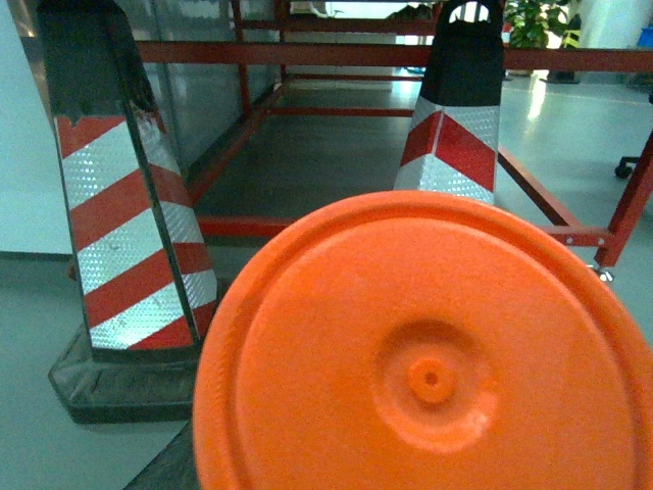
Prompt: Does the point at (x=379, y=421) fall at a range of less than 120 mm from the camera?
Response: yes

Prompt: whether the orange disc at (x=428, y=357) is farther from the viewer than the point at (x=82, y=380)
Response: no

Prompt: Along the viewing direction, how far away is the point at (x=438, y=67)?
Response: around 63.2 cm

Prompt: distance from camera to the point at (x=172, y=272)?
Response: around 69.5 cm

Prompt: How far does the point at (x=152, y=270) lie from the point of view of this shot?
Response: around 68.3 cm

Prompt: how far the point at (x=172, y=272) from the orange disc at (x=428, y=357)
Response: around 67.8 cm

